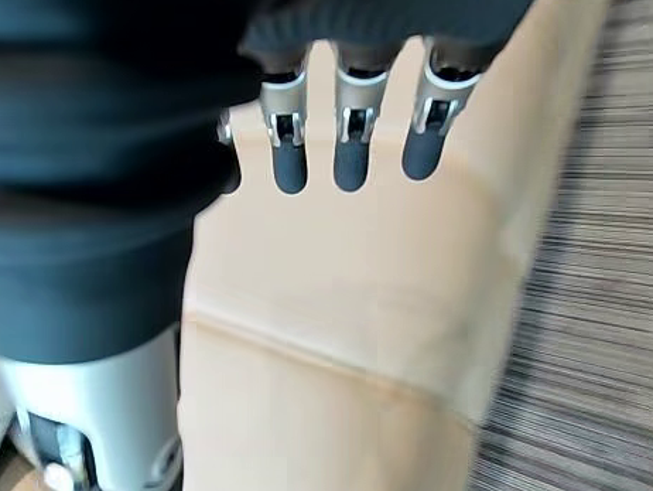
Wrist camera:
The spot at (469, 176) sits 41.6 centimetres from the camera.
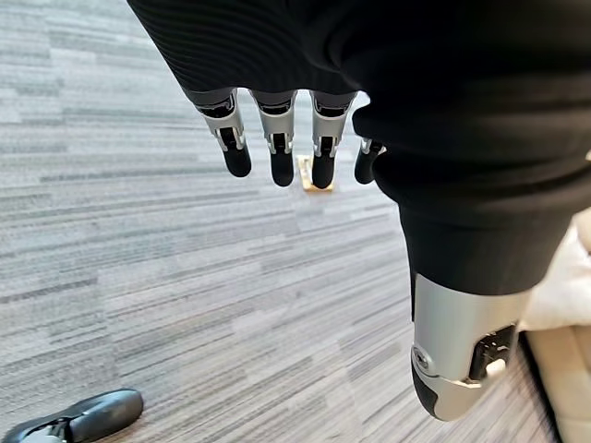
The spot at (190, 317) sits 57.6 centimetres from the camera.
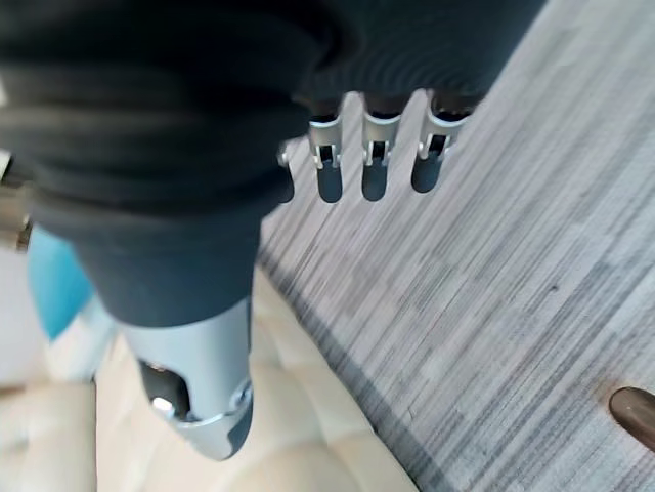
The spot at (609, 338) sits 49.0 centimetres from the camera.
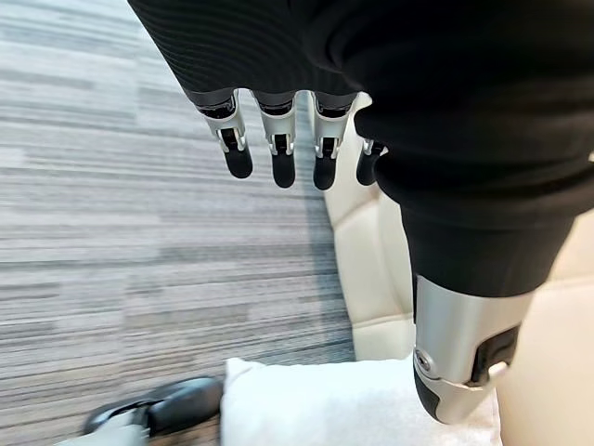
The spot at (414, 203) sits 5.8 centimetres from the camera.
